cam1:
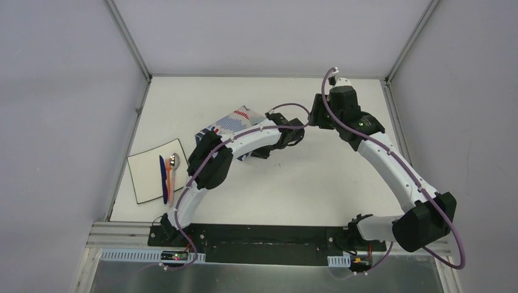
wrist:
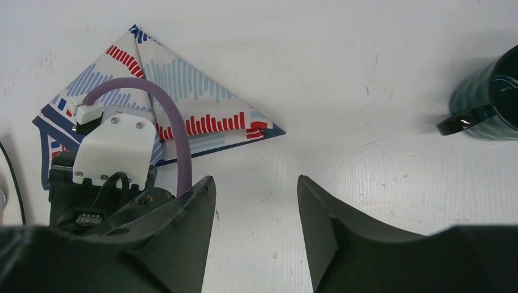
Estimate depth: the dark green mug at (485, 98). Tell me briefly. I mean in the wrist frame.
Roughly 23.9 centimetres from the viewpoint.
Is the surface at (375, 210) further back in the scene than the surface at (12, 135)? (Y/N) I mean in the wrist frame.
N
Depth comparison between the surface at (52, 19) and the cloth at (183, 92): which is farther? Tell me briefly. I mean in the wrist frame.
The surface at (52, 19) is farther.
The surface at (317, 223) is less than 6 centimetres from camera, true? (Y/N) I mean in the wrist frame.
N
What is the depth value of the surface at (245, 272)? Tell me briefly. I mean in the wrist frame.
Around 35.8 centimetres.
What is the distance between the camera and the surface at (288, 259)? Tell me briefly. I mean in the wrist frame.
Maybe 34.5 centimetres.
